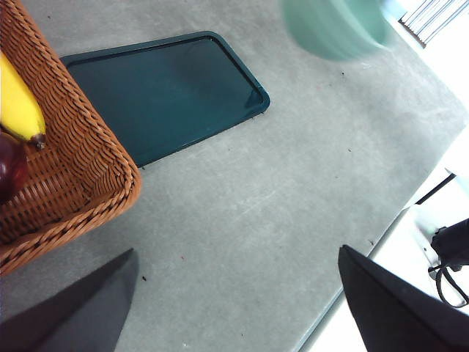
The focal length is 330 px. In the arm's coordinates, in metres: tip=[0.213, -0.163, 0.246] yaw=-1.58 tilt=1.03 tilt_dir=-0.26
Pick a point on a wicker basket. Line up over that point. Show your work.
Wicker basket: at (83, 181)
Going straight down, the gripper lands at: (146, 350)
Error right in the picture ≈ -0.087 m
Error up in the picture ≈ 0.141 m
Picture right, in the arm's axes = (cos(yaw), sin(yaw)) = (cos(-1.58), sin(-1.58)) = (-0.009, -1.000)
Picture up, in the arm's axes = (-sin(yaw), cos(yaw)) = (1.000, -0.009)
Move = error right * picture right + error up * picture up = -0.087 * (-0.009, -1.000) + 0.141 * (1.000, -0.009) = (0.142, 0.086) m
Target = tip + move = (0.213, -0.163) + (0.142, 0.086) = (0.355, -0.077) m
Length of the move = sqrt(0.142^2 + 0.086^2) = 0.166 m
Lined up to begin with (within 0.02 m)? 0.166 >= 0.02, so no
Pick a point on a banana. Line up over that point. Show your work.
Banana: at (22, 119)
Going straight down, the gripper lands at: (146, 350)
Error right in the picture ≈ -0.145 m
Error up in the picture ≈ 0.166 m
Picture right, in the arm's axes = (cos(yaw), sin(yaw)) = (cos(-1.58), sin(-1.58)) = (-0.009, -1.000)
Picture up, in the arm's axes = (-sin(yaw), cos(yaw)) = (1.000, -0.009)
Move = error right * picture right + error up * picture up = -0.145 * (-0.009, -1.000) + 0.166 * (1.000, -0.009) = (0.167, 0.144) m
Target = tip + move = (0.213, -0.163) + (0.167, 0.144) = (0.380, -0.019) m
Length of the move = sqrt(0.167^2 + 0.144^2) = 0.221 m
Lined up to begin with (within 0.02 m)? 0.221 >= 0.02, so no
